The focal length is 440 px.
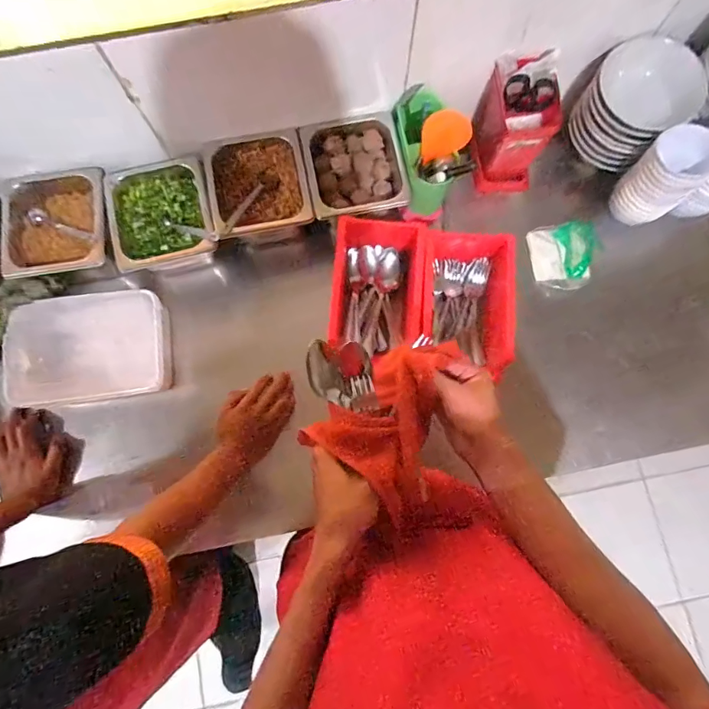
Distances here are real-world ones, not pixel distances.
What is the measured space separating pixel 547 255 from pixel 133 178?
71.8cm

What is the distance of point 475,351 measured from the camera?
29.05 inches

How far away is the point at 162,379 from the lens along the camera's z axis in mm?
701

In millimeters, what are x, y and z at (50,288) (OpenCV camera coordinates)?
(-528, -115, 762)

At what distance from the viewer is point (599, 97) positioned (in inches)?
28.17

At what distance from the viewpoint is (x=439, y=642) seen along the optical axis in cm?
37.8

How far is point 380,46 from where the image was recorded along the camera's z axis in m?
0.705

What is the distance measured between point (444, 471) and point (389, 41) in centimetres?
66.4

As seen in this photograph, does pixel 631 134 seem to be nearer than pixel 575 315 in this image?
Yes

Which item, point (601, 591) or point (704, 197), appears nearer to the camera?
point (601, 591)

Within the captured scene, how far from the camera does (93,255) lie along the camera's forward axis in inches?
27.61

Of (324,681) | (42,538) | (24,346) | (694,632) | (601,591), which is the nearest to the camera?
(324,681)

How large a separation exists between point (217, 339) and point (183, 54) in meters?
0.462

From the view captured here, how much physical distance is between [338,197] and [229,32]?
0.906 feet

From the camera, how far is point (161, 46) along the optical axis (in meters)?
0.593

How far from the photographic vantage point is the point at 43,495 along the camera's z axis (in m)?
0.698

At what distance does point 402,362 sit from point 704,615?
1.764 metres

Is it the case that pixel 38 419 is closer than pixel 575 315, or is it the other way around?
pixel 38 419

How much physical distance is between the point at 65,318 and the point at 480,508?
660mm

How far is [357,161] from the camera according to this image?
2.499ft

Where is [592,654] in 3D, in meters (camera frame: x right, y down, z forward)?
(0.182, 0.229, 0.336)

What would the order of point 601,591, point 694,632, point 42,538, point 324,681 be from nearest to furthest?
point 324,681
point 601,591
point 42,538
point 694,632

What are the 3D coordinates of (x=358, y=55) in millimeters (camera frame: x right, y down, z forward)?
(7, -488, 717)
